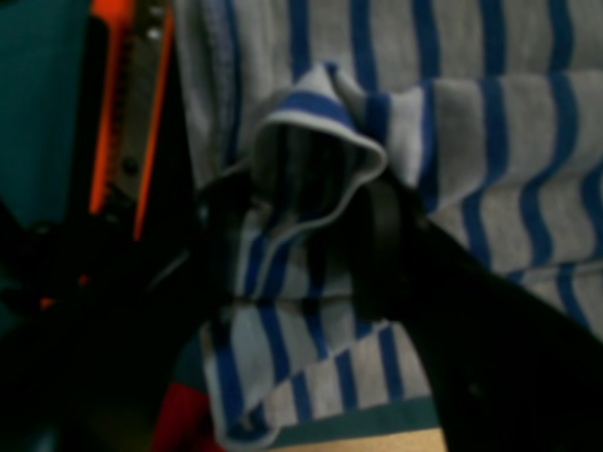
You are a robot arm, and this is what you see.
Operator: What distance separates point (412, 66) from the camera?
Robot: 11.0cm
Operator: Is point (47, 181) at less than 24cm from the camera?
Robot: yes
Operator: Let me know the depth of point (490, 61).
Robot: 11.1cm
